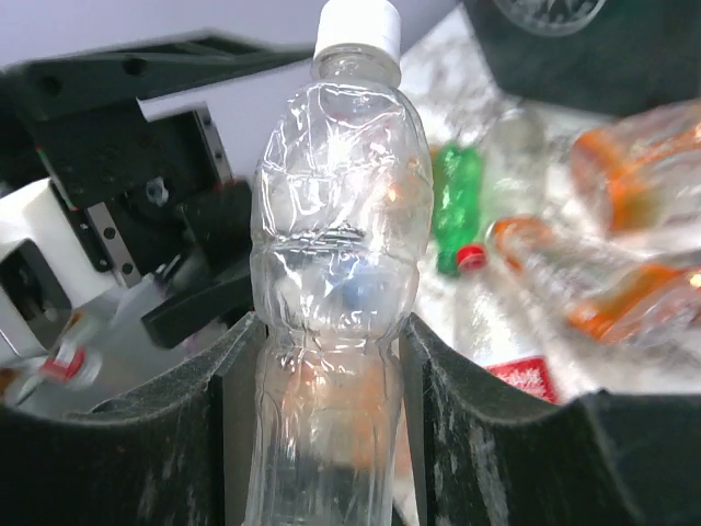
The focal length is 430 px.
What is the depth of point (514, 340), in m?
0.408
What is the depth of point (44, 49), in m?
0.590
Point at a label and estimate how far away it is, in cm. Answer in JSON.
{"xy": [527, 375], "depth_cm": 35.1}
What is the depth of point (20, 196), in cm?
18.2
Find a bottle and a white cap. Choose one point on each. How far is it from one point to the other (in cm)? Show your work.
Bottle: pixel (344, 196), depth ≈ 12.7 cm
White cap: pixel (366, 22), depth ≈ 13.9 cm
Difference across the image ≈ 5.9 cm
Depth difference = 13.9 − 12.7 = 1.2 cm
Distance = √(difference across the image² + depth difference²) = √(5.9² + 1.2²) = 6.0 cm
